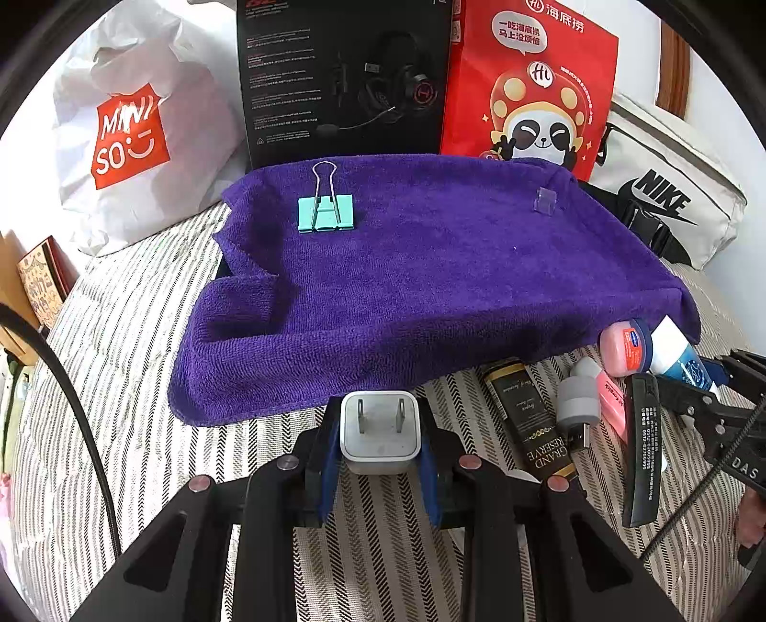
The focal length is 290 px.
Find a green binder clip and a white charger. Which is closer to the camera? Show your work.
Green binder clip: at (331, 212), depth: about 20.1 cm
White charger: at (378, 422), depth: about 9.5 cm
Depths: 9.5 < 20.1
Closer to the camera: white charger
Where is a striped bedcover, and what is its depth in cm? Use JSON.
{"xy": [376, 562], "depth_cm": 8.5}
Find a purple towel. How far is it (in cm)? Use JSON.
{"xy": [448, 275], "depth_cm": 17.6}
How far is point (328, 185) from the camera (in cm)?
23.4
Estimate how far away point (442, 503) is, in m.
0.064
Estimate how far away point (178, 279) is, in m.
0.183
